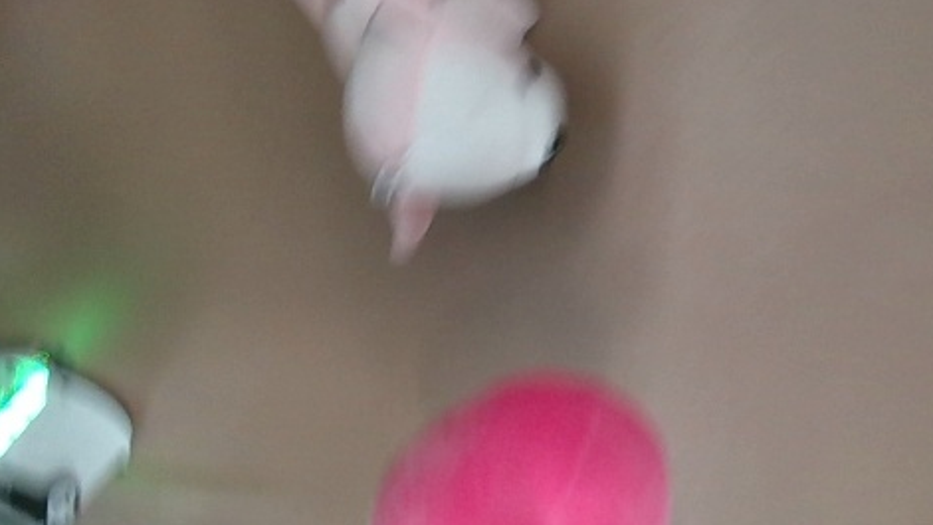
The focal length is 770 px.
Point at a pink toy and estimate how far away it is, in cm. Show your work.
Location: (454, 111)
Opposite edges: (342, 107), (524, 38)
Size in pixels = √((524 − 342)² + (107 − 38)²) = 195 px
Physical size ≈ 11.4 cm
Depth = focal length × physical size ÷ size in pixels = 770 × 11.4 ÷ 195 = 45.0 cm
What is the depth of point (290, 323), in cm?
71.6
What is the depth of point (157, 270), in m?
0.685
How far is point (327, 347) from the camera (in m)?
0.732
